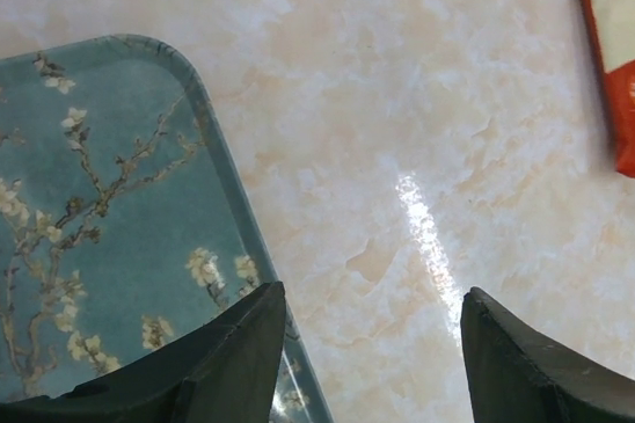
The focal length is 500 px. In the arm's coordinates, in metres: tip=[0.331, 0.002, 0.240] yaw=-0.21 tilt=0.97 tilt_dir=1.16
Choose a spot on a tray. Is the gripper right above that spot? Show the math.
Tray: pixel (43, 189)
Spot straight below the gripper: (280, 281)
Offset right in the image ≈ -0.150 m
Offset up in the image ≈ 0.057 m
Image right, in the arm's axes = (cos(yaw), sin(yaw)) = (cos(-0.21), sin(-0.21)) = (0.978, -0.208)
Image up, in the arm's axes = (-sin(yaw), cos(yaw)) = (0.208, 0.978)
Move = offset right · image right + offset up · image up = -0.150 · (0.978, -0.208) + 0.057 · (0.208, 0.978) = (-0.135, 0.087) m
Goal = tip + move = (0.331, 0.002) + (-0.135, 0.087) = (0.196, 0.089) m
Distance to move = √((-0.135)² + 0.087²) = 0.161 m
Lined up (within 0.02 m)? 0.161 ≥ 0.02, so no
